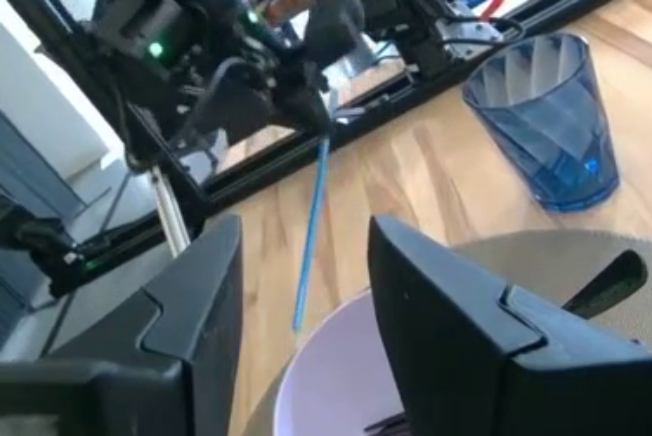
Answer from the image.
### What's the real length of the blue faceted tumbler, longest dimension (m)? Roughly is fine.
Estimated 0.13 m.

### Give me the depth of the blue faceted tumbler. Measure in m. Roughly is fine.
About 0.38 m from the camera.

